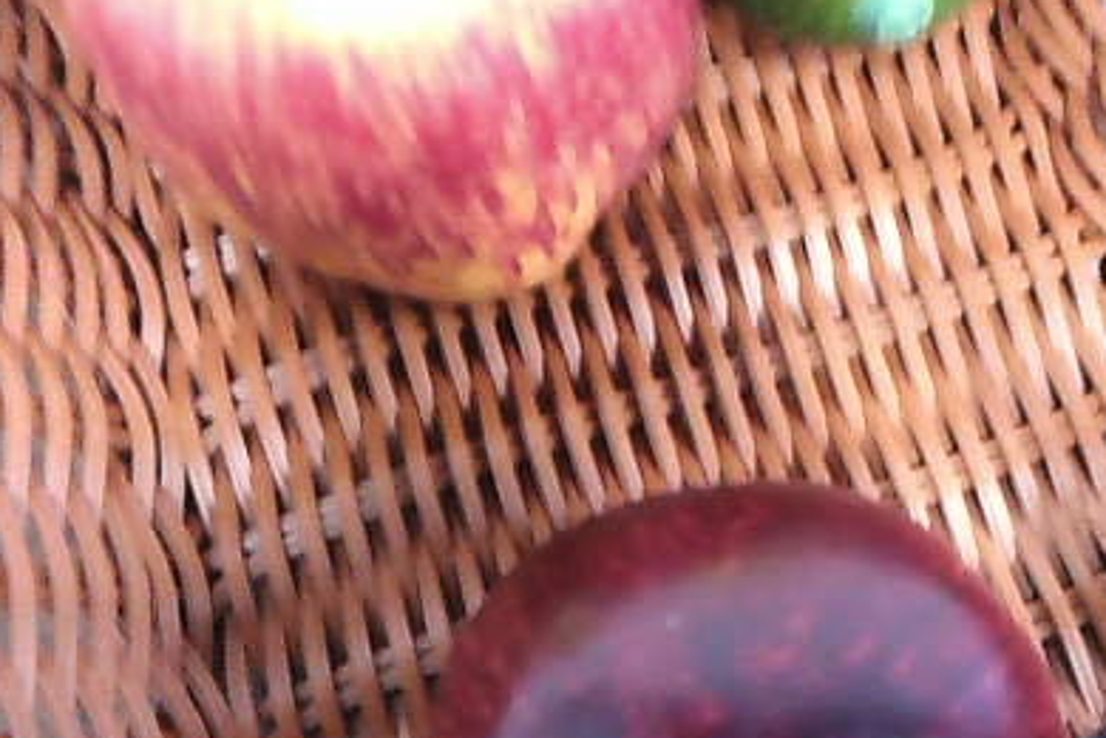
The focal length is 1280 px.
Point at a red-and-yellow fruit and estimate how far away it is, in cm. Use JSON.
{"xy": [387, 15], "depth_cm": 12.4}
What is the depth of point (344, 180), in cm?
13.4
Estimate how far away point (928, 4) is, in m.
0.160
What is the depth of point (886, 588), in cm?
11.1
